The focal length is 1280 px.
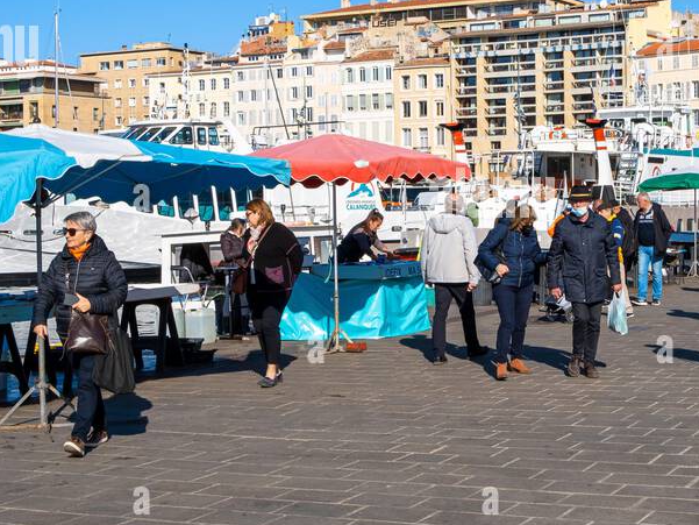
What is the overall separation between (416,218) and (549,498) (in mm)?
26470

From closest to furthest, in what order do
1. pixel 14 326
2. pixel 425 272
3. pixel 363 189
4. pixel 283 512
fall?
1. pixel 283 512
2. pixel 425 272
3. pixel 14 326
4. pixel 363 189

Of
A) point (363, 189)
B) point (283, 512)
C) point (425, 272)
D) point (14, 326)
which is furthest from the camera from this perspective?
point (363, 189)

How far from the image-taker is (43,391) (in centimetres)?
1096

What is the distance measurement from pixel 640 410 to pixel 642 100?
4588 cm

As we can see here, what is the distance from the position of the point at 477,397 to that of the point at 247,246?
398 centimetres

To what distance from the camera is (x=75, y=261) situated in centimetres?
980

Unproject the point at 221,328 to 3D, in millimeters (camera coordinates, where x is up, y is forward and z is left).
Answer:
(-943, 18556, 1801)

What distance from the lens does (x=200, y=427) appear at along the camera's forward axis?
10.6m

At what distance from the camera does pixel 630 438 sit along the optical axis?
930 centimetres

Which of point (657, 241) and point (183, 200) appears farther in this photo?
point (183, 200)

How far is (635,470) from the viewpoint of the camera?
813 cm

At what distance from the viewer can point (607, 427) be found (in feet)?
32.1

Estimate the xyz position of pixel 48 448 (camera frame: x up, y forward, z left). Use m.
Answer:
(-1.39, 9.90, 2.23)

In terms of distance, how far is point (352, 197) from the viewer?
30025 mm

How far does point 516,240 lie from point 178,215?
44.6 ft

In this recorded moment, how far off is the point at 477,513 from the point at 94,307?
3.59 meters

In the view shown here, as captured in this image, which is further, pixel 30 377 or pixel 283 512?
pixel 30 377

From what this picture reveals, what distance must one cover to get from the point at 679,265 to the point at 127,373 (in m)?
21.1

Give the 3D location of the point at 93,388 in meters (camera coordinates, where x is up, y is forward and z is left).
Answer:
(-0.90, 9.44, 1.82)

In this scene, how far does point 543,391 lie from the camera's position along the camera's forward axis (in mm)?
11873

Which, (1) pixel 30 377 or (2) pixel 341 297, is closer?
(1) pixel 30 377

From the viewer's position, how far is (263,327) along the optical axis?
12.9 m
